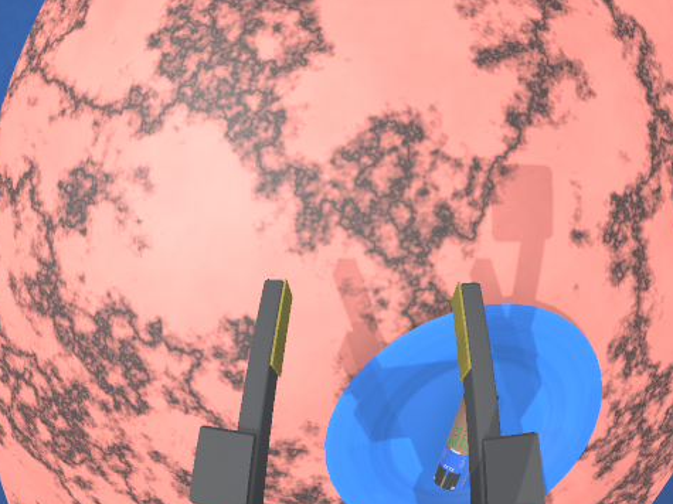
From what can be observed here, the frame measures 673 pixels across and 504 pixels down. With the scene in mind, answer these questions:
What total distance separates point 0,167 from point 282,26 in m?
0.245

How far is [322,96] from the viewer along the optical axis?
0.184 metres

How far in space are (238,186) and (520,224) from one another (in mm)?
161

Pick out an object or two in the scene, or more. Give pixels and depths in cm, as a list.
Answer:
- battery (455,455): 18.7 cm
- plate (424,401): 20.2 cm

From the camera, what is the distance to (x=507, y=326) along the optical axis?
185mm

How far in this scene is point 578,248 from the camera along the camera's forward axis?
0.625ft

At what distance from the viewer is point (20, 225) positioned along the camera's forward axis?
0.658ft

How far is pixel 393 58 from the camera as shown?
0.590 ft

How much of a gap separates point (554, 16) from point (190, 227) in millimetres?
265

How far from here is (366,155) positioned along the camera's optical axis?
188 millimetres

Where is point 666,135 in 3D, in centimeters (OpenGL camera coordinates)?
(24.1, 8.1, -17.7)

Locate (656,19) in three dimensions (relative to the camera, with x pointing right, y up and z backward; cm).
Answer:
(25.3, 18.2, -16.3)

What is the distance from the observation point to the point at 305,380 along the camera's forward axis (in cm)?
20.6

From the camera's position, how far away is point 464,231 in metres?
0.192

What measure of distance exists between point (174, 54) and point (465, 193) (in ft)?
0.627
